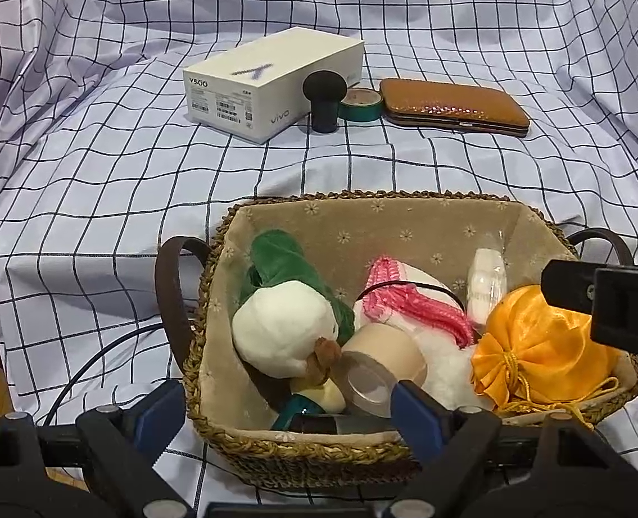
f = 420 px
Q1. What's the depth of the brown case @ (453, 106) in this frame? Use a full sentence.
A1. The brown case @ (453, 106) lies at roughly 377 millimeters from the camera.

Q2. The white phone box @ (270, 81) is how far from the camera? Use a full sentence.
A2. The white phone box @ (270, 81) is at a depth of 323 millimeters.

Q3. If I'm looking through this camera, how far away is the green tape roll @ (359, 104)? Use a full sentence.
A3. From the lens, the green tape roll @ (359, 104) is about 377 millimeters away.

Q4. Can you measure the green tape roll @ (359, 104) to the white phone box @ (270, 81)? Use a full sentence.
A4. A string stretched from the green tape roll @ (359, 104) to the white phone box @ (270, 81) would measure 95 millimeters.

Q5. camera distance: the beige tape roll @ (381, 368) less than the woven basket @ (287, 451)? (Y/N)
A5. N

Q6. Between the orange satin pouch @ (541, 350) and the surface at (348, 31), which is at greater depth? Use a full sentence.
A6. Of the orange satin pouch @ (541, 350) and the surface at (348, 31), the camera is farther from the surface at (348, 31).

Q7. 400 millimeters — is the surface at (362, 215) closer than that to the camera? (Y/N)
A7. Y

